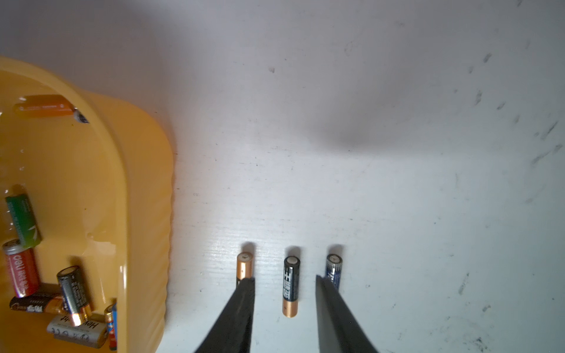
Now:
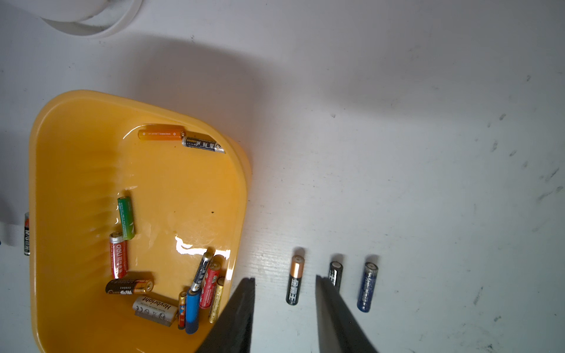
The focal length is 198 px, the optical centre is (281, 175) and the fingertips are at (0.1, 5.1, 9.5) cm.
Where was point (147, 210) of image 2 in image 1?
[51, 210]
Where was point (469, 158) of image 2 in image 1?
[448, 115]
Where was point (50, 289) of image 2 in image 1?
out of view
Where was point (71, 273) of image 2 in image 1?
out of view
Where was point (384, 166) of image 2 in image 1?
[342, 133]
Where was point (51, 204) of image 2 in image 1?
out of view
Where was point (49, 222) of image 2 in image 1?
out of view
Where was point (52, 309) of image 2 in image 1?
out of view
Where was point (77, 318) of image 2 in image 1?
out of view
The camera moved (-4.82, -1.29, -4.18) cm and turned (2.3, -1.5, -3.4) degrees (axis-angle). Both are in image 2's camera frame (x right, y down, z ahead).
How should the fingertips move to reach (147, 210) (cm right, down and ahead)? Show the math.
Match in image 1: (51, 210)
Lens distortion: small
Without the rotation = (51, 210) rotated by (-2.3, 1.5, 3.4) degrees = (60, 204)
Parallax in x = 60 - 147 = -87 px
Pixels from centre = 60 - 281 = -221 px
Depth = (focal length · move right - pixels from centre · move ahead) / parallax = (198 · (-4.82) - (-221) · (-4.18)) / (-87) = (-954.36 - 923.78) / (-87) = -1878.14 / (-87) = 21.6 cm
Right of the camera ≈ -14.7 cm
Down from the camera ≈ 3.6 cm
From the fingertips = (right, down, depth) - fingertips = (-14.7, 3.6, 21.6) - (0.1, 5.1, 9.5) = (-14.8, -1.5, 12.1) cm
Between the fingers? no
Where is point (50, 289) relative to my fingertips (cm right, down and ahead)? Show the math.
Match in image 1: out of view, so can't triangulate
Depth ≈ 17.3 cm
Right of the camera ≈ -20.2 cm
Down from the camera ≈ 9.3 cm
From the fingertips = (right, down, depth) - fingertips = (-20.2, 9.3, 17.3) - (0.1, 5.1, 9.5) = (-20.3, 4.2, 7.8) cm
Between the fingers? no
